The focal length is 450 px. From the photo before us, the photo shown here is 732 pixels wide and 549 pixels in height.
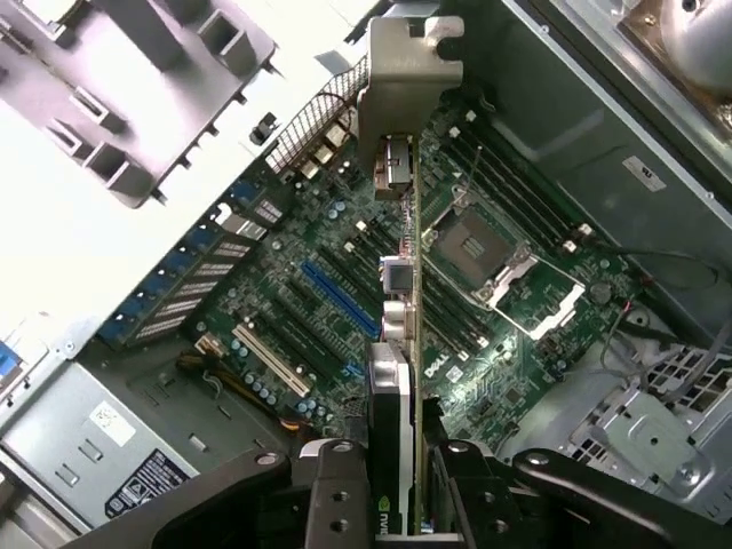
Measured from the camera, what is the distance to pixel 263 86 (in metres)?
0.421

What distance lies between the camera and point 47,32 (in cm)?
40.0

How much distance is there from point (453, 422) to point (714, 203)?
0.260 meters

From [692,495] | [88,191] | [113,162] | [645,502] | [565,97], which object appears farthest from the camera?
[88,191]

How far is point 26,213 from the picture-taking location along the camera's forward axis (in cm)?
41.9

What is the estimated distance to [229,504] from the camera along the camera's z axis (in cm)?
8.8

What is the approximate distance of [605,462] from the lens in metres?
0.381

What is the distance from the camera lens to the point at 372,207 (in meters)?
0.405

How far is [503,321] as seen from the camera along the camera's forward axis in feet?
1.342

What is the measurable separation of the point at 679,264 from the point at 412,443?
0.334 meters

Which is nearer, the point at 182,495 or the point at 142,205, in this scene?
the point at 182,495

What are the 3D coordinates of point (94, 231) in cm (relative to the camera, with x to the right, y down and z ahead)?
(-25.5, -4.6, 42.1)

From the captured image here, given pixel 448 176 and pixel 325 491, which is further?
pixel 448 176

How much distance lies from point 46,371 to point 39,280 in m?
0.212

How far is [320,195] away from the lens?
0.404 m

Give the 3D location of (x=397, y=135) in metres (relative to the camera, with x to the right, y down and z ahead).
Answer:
(0.010, -0.044, 0.136)

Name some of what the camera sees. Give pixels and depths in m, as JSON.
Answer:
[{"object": "open CPU socket", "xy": [475, 245], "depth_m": 0.407}, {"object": "gpu", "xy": [397, 344], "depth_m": 0.145}, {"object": "motherboard", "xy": [332, 286], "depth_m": 0.400}]

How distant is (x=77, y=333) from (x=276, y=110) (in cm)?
17.0
